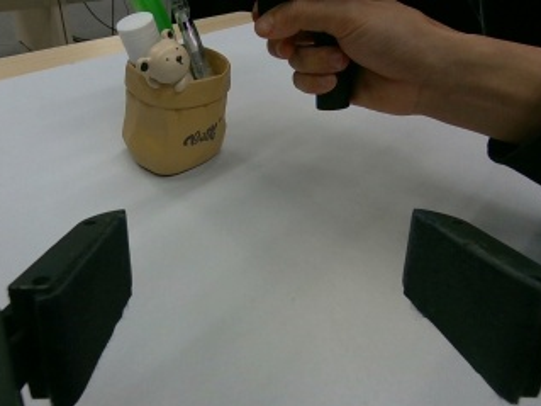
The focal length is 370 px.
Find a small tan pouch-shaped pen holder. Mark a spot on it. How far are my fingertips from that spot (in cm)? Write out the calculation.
Where the fingertips would meet: pixel (270, 228), depth: about 11.4 cm
Small tan pouch-shaped pen holder: pixel (175, 123), depth: about 26.2 cm
Ahead = object depth - fingertip depth = 26.2 - 11.4 = 14.8 cm
Right of the fingertips: about -5.5 cm
Down from the fingertips: about -6.5 cm
Total distance = sqrt(ahead^2 + right^2 + down^2) = sqrt(14.8^2 + (-5.5)^2 + (-6.5)^2) = 17.1 cm
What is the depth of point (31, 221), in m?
0.243
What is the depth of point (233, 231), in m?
0.260
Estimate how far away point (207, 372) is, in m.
0.188
